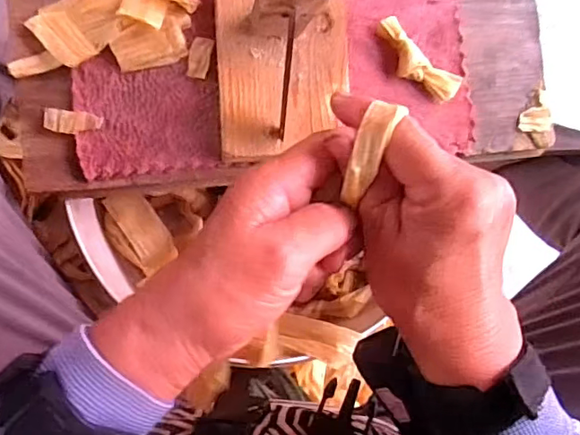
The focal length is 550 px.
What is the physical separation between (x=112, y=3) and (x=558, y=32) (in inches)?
29.39

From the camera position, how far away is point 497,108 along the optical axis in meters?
0.417

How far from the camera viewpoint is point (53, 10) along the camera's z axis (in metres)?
0.374

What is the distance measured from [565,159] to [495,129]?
10.6cm

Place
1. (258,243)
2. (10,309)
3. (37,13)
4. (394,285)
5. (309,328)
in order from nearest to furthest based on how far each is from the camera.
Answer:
(258,243), (394,285), (10,309), (37,13), (309,328)

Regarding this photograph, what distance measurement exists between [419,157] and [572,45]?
2.497 feet

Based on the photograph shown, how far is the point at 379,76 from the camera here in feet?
1.318

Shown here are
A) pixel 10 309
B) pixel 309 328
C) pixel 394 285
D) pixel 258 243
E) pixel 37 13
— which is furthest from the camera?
pixel 309 328

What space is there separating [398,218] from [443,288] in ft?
0.122

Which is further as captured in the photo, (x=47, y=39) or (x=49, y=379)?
(x=47, y=39)

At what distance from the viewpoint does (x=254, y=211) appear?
0.237 meters

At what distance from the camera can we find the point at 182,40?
1.251 feet

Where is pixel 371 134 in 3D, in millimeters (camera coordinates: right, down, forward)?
(36, -37, 242)

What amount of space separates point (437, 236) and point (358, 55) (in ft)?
0.683

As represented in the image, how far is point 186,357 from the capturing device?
0.237 metres

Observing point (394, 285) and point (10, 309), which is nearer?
point (394, 285)

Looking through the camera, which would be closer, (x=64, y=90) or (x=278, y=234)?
(x=278, y=234)

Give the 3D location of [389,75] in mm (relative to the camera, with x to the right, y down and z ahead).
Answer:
(73, -104, 403)

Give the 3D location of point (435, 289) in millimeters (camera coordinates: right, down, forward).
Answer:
(66, 33, 248)

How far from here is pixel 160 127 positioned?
0.383m

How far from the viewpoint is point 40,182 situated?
0.373 metres

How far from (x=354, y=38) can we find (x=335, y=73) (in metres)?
0.037

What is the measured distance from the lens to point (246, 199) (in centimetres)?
23.8
